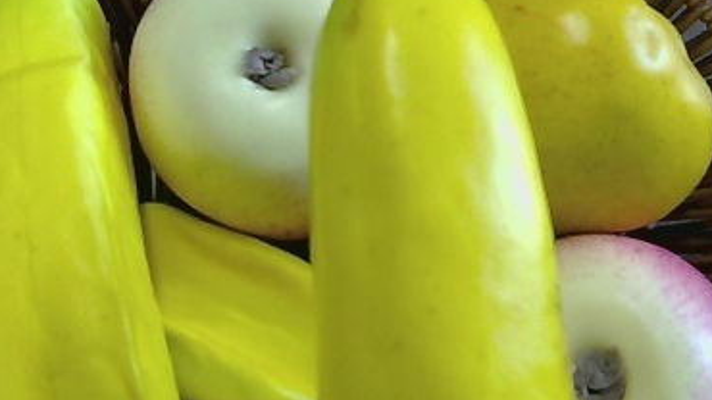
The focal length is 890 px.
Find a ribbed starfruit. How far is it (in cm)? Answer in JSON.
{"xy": [239, 377], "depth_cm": 21.2}
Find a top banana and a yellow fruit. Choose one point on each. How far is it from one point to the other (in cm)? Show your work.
Top banana: pixel (439, 281), depth: about 10.9 cm
Yellow fruit: pixel (605, 89), depth: about 21.0 cm
Difference in the image plane: about 5.5 cm
Depth difference = 21.0 - 10.9 = 10.1 cm
Total distance = sqrt(difference in the image plane^2 + depth difference^2) = sqrt(5.5^2 + 10.1^2) = 11.5 cm
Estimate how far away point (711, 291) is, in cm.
21.7
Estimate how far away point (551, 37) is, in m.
0.212
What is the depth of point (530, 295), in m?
0.112
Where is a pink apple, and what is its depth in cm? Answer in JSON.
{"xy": [664, 397], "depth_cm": 19.6}
